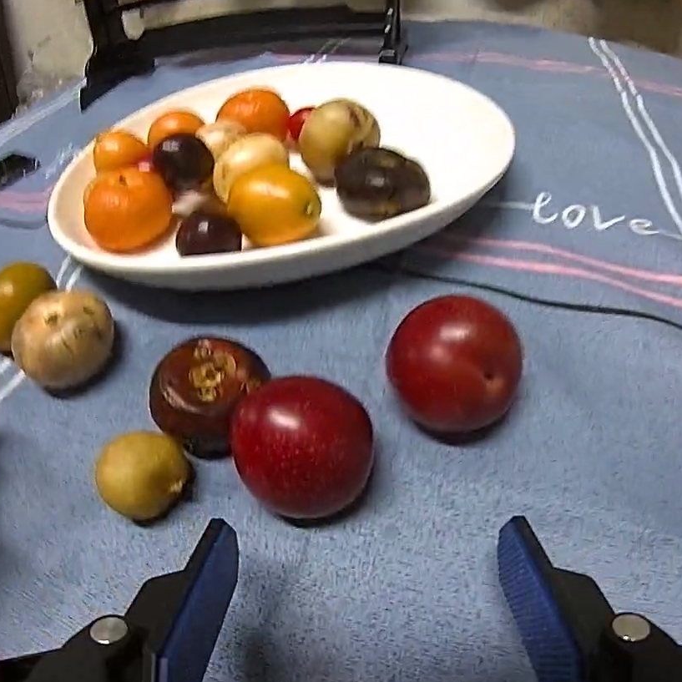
One statement says the tan round fruit at (143,472) is right of the image centre; another says it is left. Which should be accepted, the second or the first?
A. the first
B. the second

B.

If the arm picks up the red fruit at (301,437) and sets it down on the tan round fruit at (143,472), is its sideways motion in the image leftward?
A. no
B. yes

B.

Which side of the photo is the black stand at (120,58) on, right or left?
A. left
B. right

A.

